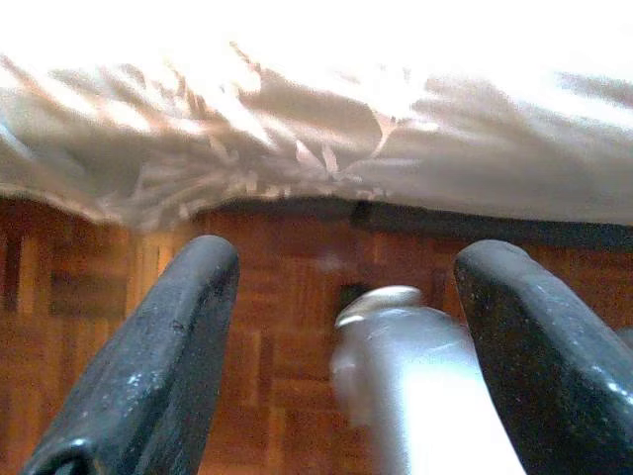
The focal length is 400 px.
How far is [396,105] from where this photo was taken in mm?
236

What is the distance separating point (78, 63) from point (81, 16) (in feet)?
0.09

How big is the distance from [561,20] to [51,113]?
0.31m

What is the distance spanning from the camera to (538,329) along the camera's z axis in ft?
0.22

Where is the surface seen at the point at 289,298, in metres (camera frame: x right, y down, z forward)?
(-0.047, 0.109, 0.697)

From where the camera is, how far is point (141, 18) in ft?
0.75

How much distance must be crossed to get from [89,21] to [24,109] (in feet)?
0.24

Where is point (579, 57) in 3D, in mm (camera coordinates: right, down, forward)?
(149, -100, 222)

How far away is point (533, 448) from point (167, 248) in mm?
694

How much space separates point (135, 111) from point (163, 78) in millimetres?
30

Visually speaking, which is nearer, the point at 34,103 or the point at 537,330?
the point at 537,330

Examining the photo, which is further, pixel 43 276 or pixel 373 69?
pixel 43 276

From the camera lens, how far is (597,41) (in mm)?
220

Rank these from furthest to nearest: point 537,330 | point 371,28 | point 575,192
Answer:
1. point 575,192
2. point 371,28
3. point 537,330

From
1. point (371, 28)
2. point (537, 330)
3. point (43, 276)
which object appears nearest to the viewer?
point (537, 330)

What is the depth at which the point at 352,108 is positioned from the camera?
0.24 m

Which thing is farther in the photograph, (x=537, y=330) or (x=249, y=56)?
(x=249, y=56)

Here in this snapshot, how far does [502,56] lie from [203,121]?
0.595 feet

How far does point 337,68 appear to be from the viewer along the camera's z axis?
229mm

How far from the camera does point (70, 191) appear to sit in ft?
1.06

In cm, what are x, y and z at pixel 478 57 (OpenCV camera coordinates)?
(9.2, -10.1, 22.4)

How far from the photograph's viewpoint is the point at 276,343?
0.70 metres

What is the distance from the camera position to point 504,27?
0.22 metres
